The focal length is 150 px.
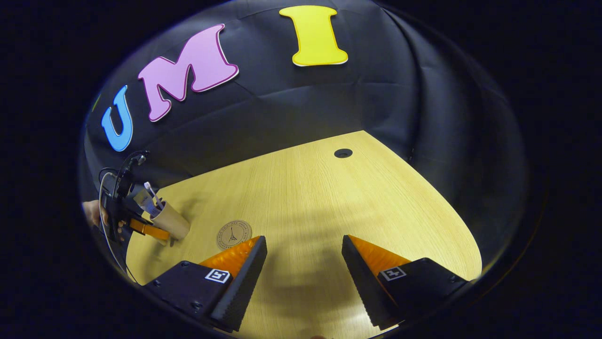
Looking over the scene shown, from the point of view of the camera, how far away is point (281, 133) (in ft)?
1.636

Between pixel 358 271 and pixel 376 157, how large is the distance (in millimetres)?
356

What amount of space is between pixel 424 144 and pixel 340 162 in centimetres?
32.7

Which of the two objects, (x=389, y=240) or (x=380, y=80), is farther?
(x=380, y=80)

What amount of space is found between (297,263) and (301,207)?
0.436 ft

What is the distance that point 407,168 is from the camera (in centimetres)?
30.1

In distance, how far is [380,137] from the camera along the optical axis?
516 mm

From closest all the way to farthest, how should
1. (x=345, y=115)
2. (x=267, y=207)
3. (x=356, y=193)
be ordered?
(x=356, y=193)
(x=267, y=207)
(x=345, y=115)

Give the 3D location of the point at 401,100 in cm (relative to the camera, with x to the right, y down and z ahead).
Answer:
(35.6, -29.6, 39.1)

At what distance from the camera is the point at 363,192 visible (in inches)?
11.46

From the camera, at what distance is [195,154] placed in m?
0.479

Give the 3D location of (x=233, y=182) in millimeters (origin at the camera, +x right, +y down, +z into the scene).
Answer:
(-223, 32, 457)

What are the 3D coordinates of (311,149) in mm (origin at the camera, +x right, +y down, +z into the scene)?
(35, -96, 511)

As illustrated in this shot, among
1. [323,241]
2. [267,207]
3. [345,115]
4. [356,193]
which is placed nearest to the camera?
[323,241]

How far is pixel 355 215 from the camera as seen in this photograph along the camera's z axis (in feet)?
0.825

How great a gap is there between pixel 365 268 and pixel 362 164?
0.327 m

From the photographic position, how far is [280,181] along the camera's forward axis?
39.8 centimetres

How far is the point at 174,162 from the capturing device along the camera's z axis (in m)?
0.477

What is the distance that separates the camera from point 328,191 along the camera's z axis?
32.2cm

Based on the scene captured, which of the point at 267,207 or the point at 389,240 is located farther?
the point at 267,207

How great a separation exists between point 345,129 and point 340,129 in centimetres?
2.2

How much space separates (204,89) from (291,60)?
267mm
